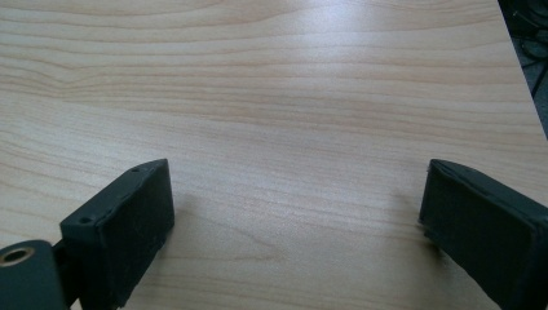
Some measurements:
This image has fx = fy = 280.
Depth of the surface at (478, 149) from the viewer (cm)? 11.1 cm.
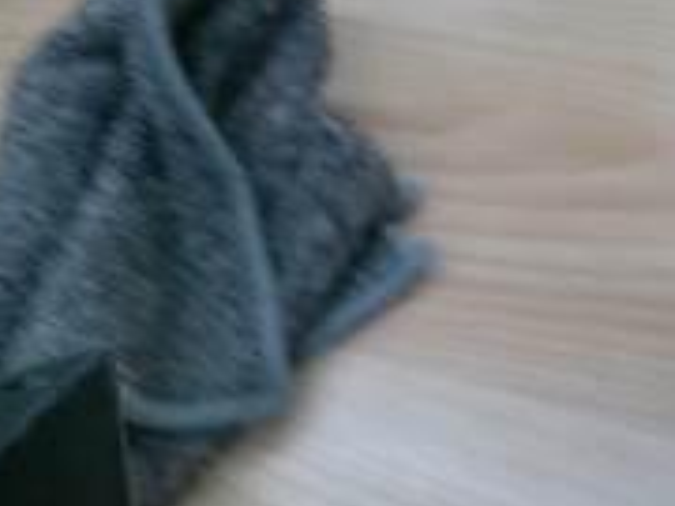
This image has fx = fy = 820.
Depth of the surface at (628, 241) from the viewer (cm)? 18.8 cm.
